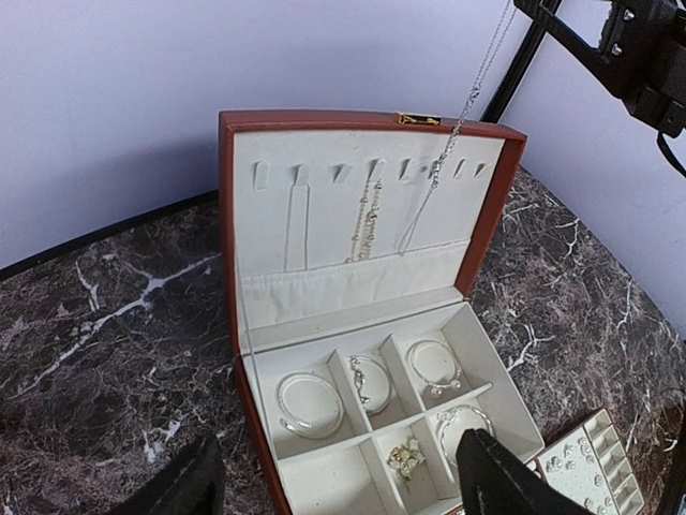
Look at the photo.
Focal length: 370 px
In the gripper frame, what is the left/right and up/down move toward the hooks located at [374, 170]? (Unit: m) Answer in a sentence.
The gripper should go 0.023 metres to the right and 0.044 metres up.
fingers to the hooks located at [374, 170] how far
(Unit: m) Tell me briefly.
0.185 metres, roughly.
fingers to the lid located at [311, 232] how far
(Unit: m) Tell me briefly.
0.174 metres, roughly.
